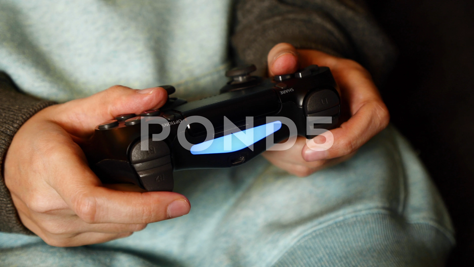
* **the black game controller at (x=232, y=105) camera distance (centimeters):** 21.3
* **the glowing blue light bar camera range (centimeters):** 22.0
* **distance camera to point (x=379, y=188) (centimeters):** 29.9
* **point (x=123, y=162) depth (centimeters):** 19.5
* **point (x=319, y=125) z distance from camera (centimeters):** 24.0
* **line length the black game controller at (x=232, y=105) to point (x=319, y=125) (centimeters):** 6.2
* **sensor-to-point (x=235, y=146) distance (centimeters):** 22.2
